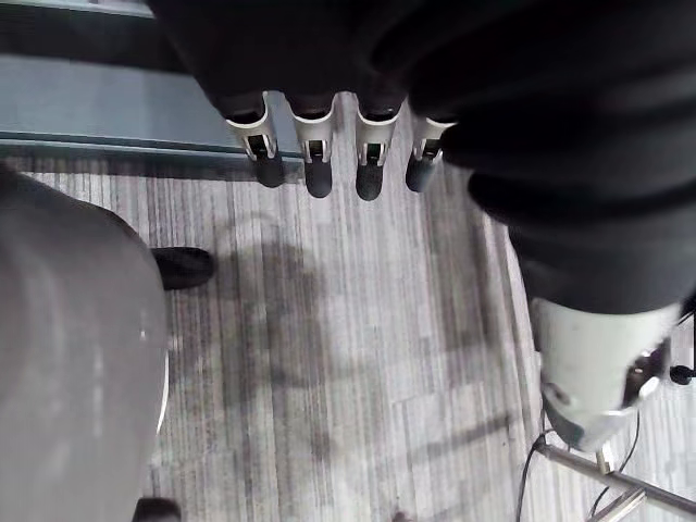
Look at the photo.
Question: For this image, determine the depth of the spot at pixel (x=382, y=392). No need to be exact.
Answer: Approx. 66 cm

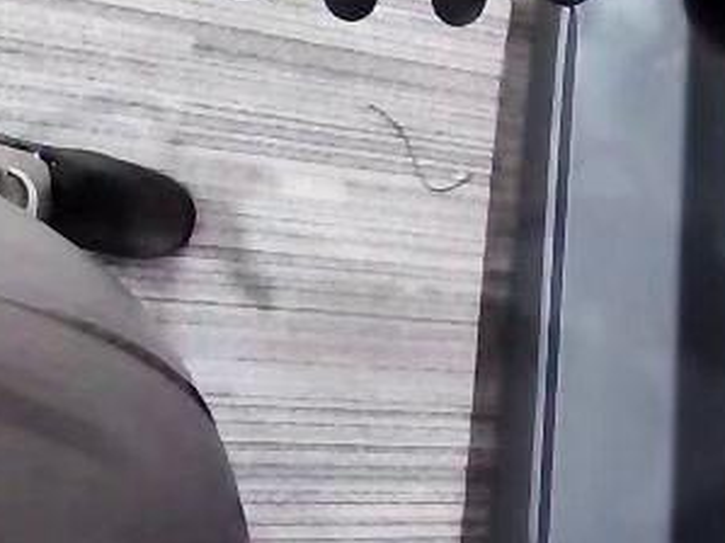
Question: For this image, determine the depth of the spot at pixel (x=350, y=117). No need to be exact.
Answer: Approx. 60 cm

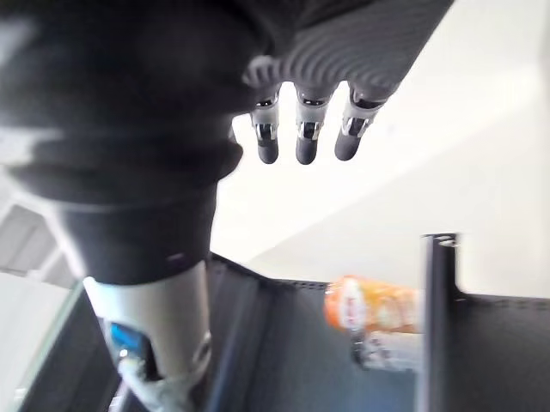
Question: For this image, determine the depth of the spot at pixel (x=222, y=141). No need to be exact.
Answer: Approx. 6 cm

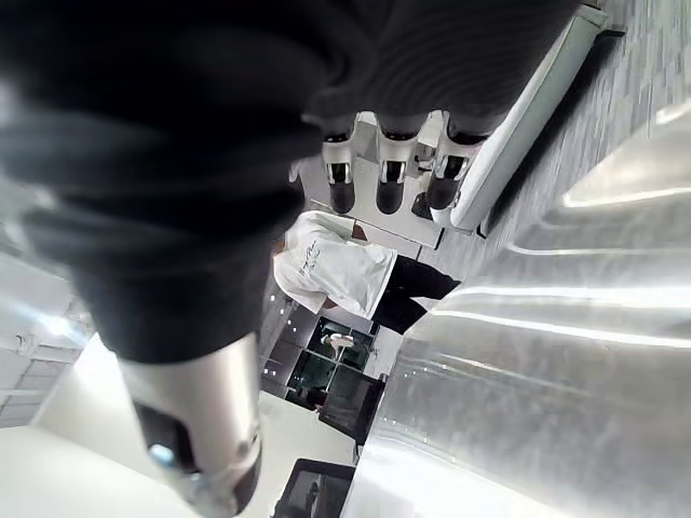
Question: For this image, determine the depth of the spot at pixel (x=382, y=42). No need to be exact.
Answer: Approx. 6 cm

